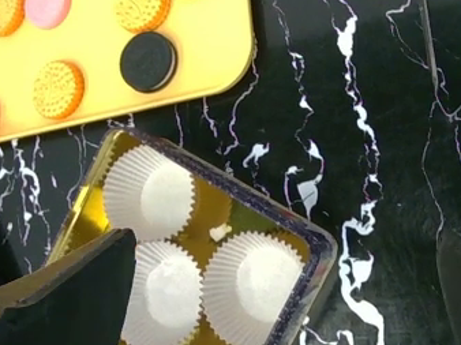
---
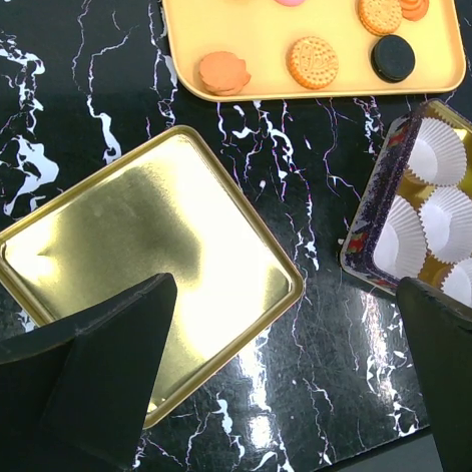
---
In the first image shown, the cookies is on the left.
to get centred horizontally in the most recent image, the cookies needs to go left.
